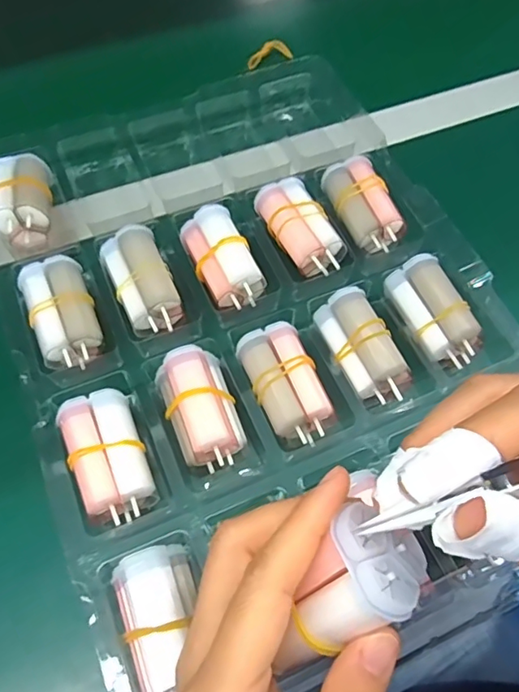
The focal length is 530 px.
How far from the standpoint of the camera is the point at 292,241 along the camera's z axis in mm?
341

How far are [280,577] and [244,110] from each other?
1.220ft

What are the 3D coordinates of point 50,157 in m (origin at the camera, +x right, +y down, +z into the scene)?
(-0.146, -0.131, 0.389)

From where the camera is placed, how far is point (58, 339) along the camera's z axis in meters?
0.305

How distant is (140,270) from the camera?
32.8 cm

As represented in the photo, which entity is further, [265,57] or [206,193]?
[265,57]

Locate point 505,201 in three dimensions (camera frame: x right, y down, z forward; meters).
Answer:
(0.351, -0.204, 0.752)

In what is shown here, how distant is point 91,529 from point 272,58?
42.7 centimetres

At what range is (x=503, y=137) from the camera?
0.709m

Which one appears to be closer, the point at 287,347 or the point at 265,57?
the point at 287,347

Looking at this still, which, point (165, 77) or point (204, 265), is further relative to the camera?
point (165, 77)

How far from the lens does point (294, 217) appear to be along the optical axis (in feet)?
1.122

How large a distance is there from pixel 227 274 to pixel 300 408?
0.100 metres

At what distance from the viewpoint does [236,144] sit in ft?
1.421

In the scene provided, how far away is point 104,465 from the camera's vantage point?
0.264 metres

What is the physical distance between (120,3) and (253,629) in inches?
61.67

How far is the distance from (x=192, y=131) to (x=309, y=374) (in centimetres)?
23.6

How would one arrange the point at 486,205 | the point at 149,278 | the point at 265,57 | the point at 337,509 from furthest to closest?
the point at 486,205 → the point at 265,57 → the point at 149,278 → the point at 337,509

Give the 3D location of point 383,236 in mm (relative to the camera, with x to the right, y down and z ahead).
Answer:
(81, -71, 347)

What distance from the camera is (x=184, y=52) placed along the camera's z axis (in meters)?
1.490

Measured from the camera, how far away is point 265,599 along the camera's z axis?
0.150m

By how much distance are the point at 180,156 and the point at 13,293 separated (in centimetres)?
17.7

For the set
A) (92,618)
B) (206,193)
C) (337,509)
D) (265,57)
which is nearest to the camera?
(337,509)
